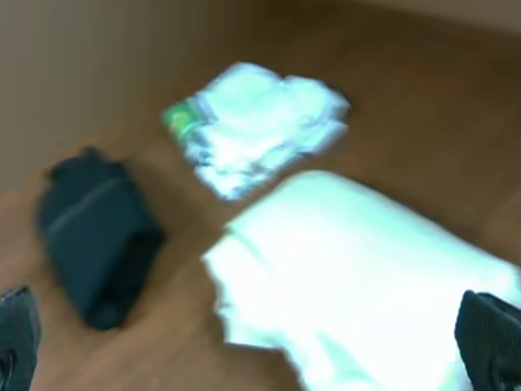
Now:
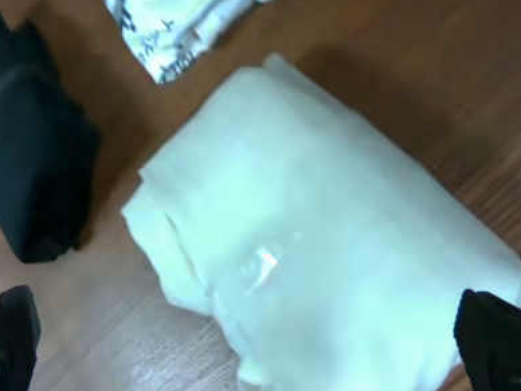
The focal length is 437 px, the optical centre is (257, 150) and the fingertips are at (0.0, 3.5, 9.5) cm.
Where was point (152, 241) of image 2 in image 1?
[231, 274]
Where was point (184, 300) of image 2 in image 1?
[251, 327]
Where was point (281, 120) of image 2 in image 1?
[339, 189]
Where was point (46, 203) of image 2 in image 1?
[122, 268]
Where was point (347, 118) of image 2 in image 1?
[383, 197]
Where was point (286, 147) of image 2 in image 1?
[345, 202]
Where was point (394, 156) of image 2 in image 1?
[418, 216]
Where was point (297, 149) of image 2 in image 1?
[351, 209]
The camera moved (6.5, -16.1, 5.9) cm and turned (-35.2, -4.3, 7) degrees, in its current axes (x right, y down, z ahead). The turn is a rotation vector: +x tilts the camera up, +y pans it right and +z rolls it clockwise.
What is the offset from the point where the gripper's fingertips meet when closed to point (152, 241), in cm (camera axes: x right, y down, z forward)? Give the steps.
Same point in image 1: (231, 274)
Lens distortion: small
Without the rotation = (231, 274) rotated by (35.2, 4.3, -7) degrees = (263, -3)
Disparity in y = -3 - 241 = -244 px
Pixels from centre = -3 - 150 = -153 px
Depth = (focal length × move down - pixels from centre × move ahead) / disparity = (437 × (-16.1) - (-153) × 5.9) / (-244) = (-7035.7 - (-902.7)) / (-244) = -6133 / (-244) = 25.1 cm
Right of the camera = (x - centre x) × depth / focal length = (152 - 257) × 25.1 / 437 = -6.0 cm
Down from the camera = (y - centre y) × depth / focal length = (241 - 150) × 25.1 / 437 = 5.2 cm
From the fingertips = (right, down, depth) - fingertips = (-6.0, 5.2, 25.1) - (0.0, 3.5, 9.5) = (-6.0, 1.7, 15.6) cm
Would the fingertips close on that exact spot? no
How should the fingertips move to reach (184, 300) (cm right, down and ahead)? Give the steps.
Same point in image 1: (251, 327)
Lens distortion: small
Without the rotation = (251, 327) rotated by (35.2, 4.3, -7) degrees = (289, 46)
Disparity in y = 46 - 300 = -254 px
Pixels from centre = 46 - 150 = -104 px
Depth = (focal length × move down - pixels from centre × move ahead) / disparity = (437 × (-16.1) - (-104) × 5.9) / (-254) = (-7035.7 - (-613.6)) / (-254) = -6422.1 / (-254) = 25.3 cm
Right of the camera = (x - centre x) × depth / focal length = (184 - 257) × 25.3 / 437 = -4.2 cm
Down from the camera = (y - centre y) × depth / focal length = (300 - 150) × 25.3 / 437 = 8.7 cm
From the fingertips = (right, down, depth) - fingertips = (-4.2, 8.7, 25.3) - (0.0, 3.5, 9.5) = (-4.2, 5.2, 15.8) cm
Would the fingertips close on that exact spot? no
